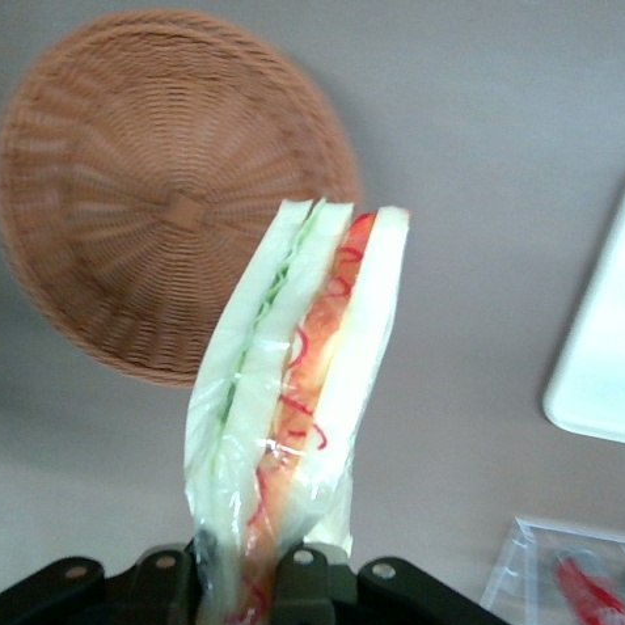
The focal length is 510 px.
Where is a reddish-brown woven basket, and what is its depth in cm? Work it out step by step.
Position in the image: (159, 134)
Edge pixels: (39, 305), (271, 49)
Size in the image = sqrt((271 - 39)^2 + (305 - 49)^2) = 345 px
Real size ≈ 28.2 cm
Depth = focal length * real size / size in the image = 510 * 28.2 / 345 = 41.7 cm
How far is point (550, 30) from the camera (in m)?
0.392
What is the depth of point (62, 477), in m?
0.558
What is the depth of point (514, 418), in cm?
51.2
